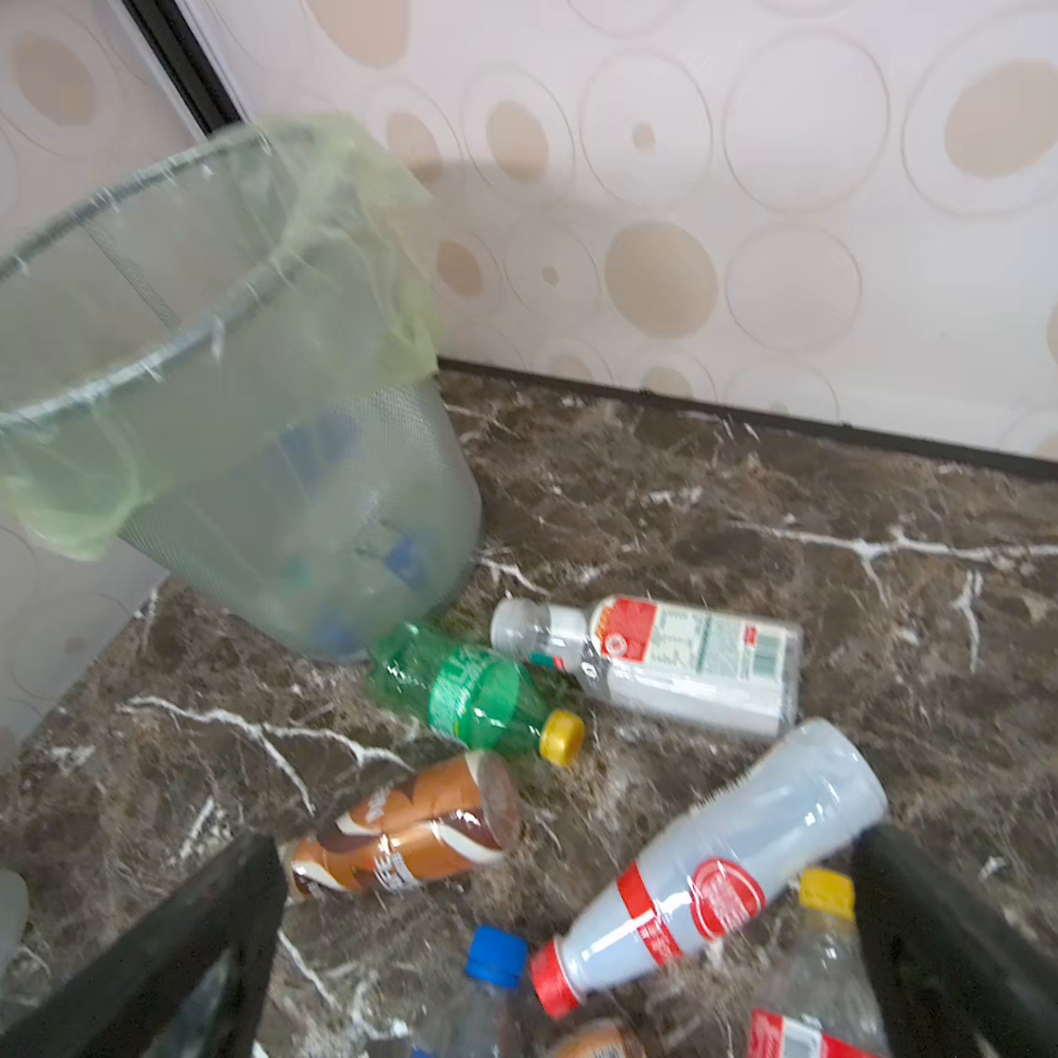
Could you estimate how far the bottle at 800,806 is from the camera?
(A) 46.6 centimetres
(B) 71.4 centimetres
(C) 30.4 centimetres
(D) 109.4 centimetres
C

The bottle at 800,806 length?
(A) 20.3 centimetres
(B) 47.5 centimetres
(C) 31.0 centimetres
A

